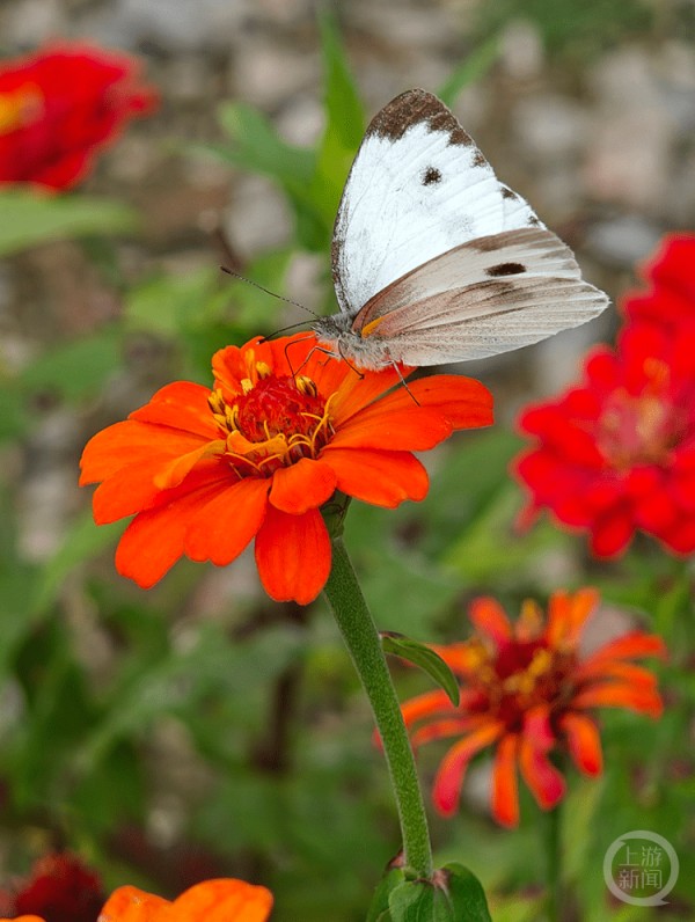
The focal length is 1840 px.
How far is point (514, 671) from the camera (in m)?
0.29
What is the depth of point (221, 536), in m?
0.21
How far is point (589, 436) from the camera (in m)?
0.33
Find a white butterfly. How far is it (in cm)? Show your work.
Position in the image: (441, 251)
Opposite edges: (363, 140), (513, 346)
Apparent size = sqrt((513 - 363)^2 + (346 - 140)^2) = 255 px
Real size: about 3.6 cm
Distance = focal length * real size / apparent size = 1840 * 3.6 / 255 = 26.0 cm
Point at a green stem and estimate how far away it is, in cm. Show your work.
Position in the image: (380, 707)
Opposite edges: (334, 538), (429, 876)
Apparent size = sqrt((429 - 334)^2 + (876 - 538)^2) = 351 px
Real size: about 4.3 cm
Distance = focal length * real size / apparent size = 1840 * 4.3 / 351 = 22.5 cm
